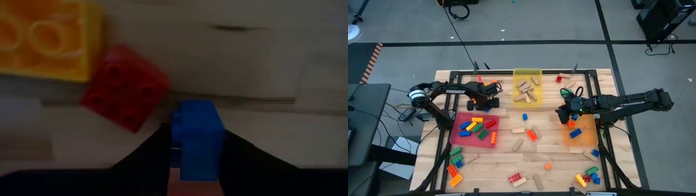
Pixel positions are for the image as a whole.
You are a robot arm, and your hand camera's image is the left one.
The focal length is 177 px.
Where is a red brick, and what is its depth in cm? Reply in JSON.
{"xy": [124, 87], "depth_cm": 8.0}
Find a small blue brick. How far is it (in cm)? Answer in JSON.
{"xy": [198, 118], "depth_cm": 8.6}
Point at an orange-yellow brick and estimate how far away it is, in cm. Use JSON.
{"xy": [43, 40], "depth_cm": 7.1}
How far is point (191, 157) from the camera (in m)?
0.081
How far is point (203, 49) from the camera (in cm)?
9.6
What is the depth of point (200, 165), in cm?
8.2
